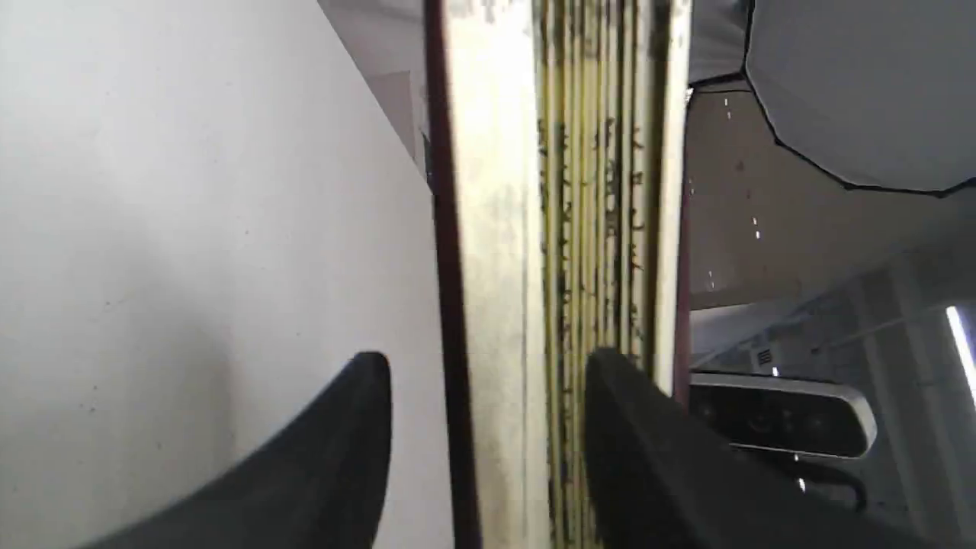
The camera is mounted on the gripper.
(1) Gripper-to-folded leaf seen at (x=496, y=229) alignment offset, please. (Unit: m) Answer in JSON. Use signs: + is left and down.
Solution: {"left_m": -0.001, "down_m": -0.033}
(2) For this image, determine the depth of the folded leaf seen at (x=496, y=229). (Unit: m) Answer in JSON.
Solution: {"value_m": 0.109}
